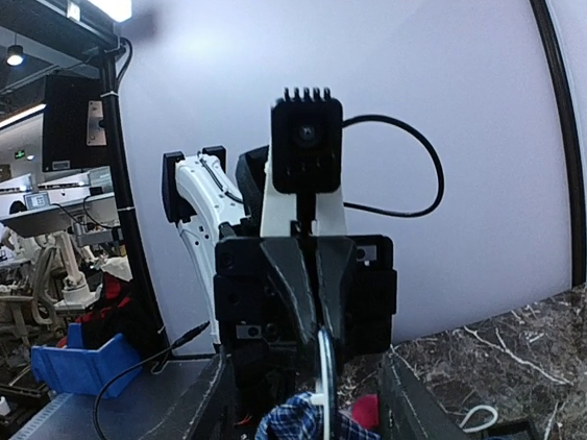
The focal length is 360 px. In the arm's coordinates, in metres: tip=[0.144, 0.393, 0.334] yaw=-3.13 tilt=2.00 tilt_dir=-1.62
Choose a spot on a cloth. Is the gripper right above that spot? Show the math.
Cloth: at (296, 419)
Going straight down, the gripper lands at: (312, 400)
Gap right in the picture ≈ -0.007 m
Gap up in the picture ≈ 0.006 m (measured in the arm's xy plane; from this camera angle, the point appears below the landing spot)
Picture right, in the arm's axes = (cos(yaw), sin(yaw)) = (cos(-3.13), sin(-3.13)) = (-1.000, -0.012)
Picture up, in the arm's axes = (-sin(yaw), cos(yaw)) = (0.012, -1.000)
Move = gap right × picture right + gap up × picture up = -0.007 × (-1.000, -0.012) + 0.006 × (0.012, -1.000) = (0.007, -0.006) m
Goal = tip + move = (0.144, 0.393) + (0.007, -0.006) = (0.151, 0.387) m
Length of the move = √(0.007² + (-0.006)²) = 0.009 m
Lined up (within 0.02 m)? 0.009 < 0.02, so yes
